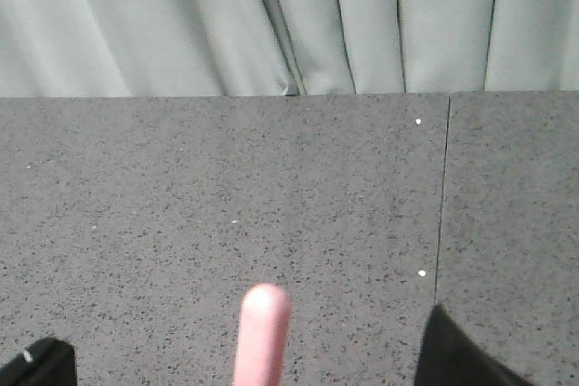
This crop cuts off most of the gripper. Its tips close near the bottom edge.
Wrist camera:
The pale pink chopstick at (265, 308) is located 2.5 cm from the end effector's fingertips.
